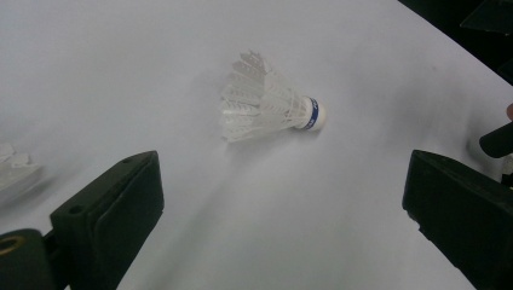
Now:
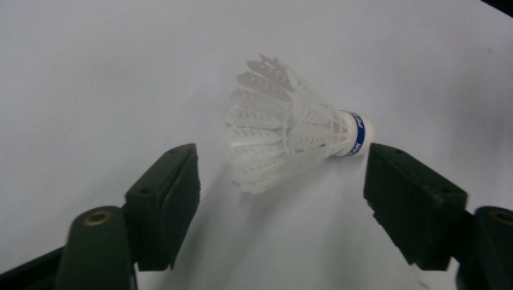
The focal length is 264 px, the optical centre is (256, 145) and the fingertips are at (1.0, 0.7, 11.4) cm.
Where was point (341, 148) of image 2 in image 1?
[300, 122]
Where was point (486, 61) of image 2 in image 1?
[430, 76]
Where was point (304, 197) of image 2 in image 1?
[272, 154]
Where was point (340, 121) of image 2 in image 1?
[300, 101]
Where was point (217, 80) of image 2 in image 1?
[217, 65]
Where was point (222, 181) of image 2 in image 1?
[214, 136]
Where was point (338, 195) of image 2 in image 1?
[297, 156]
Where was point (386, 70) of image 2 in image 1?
[348, 73]
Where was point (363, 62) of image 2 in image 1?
[331, 64]
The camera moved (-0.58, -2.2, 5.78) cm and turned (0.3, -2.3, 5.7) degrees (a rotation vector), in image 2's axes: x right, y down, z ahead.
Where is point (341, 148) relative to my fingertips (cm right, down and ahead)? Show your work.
In image 1: (300, 122)
Lens distortion: small
With the camera's turn undone = (300, 122) rotated by (-0.3, 2.3, -5.7) degrees = (308, 118)
Disparity in x = 308 − 341 = -33 px
Pixels from centre = 308 − 256 = 52 px
Depth = (focal length × move right − pixels from centre × move ahead) ÷ disparity = (264 × (-0.58) − 52 × 5.78) ÷ (-33) = (-153.12 − 300.56) ÷ (-33) = -453.68 ÷ (-33) = 13.7 cm
Right of the camera = (x − centre x) × depth ÷ focal length = (341 − 256) × 13.7 ÷ 264 = 4.4 cm
Down from the camera = (y − centre y) × depth ÷ focal length = (148 − 145) × 13.7 ÷ 264 = 0.2 cm
From the fingertips = (right, down, depth) − fingertips = (4.4, 0.2, 13.7) − (1.0, 0.7, 11.4) = (3.4, -0.5, 2.3) cm
Between the fingers? no
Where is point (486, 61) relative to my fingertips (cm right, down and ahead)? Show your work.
In image 1: (430, 76)
Lens distortion: small
With the camera's turn undone = (430, 76) rotated by (-0.3, 2.3, -5.7) degrees = (437, 58)
Disparity in x = 437 − 486 = -49 px
Pixels from centre = 437 − 256 = 181 px
Depth = (focal length × move right − pixels from centre × move ahead) ÷ disparity = (264 × (-0.58) − 181 × 5.78) ÷ (-49) = (-153.12 − 1046.18) ÷ (-49) = -1199.3 ÷ (-49) = 24.5 cm
Right of the camera ≈ 21.6 cm
Down from the camera ≈ -7.9 cm
From the fingertips = (right, down, depth) − fingertips = (21.6, -7.9, 24.5) − (1.0, 0.7, 11.4) = (20.6, -8.6, 13.1) cm
Between the fingers? no
